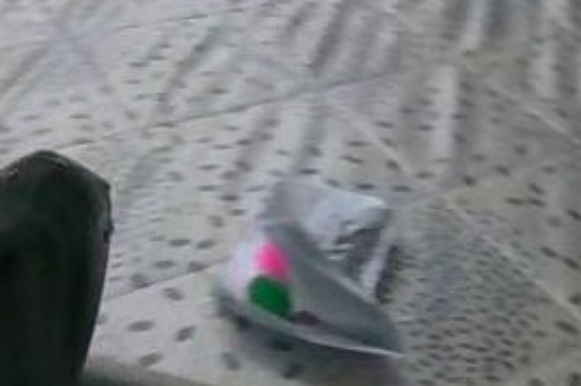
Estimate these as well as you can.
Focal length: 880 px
To grasp the small plastic packet, the gripper must open about 0.06 m.
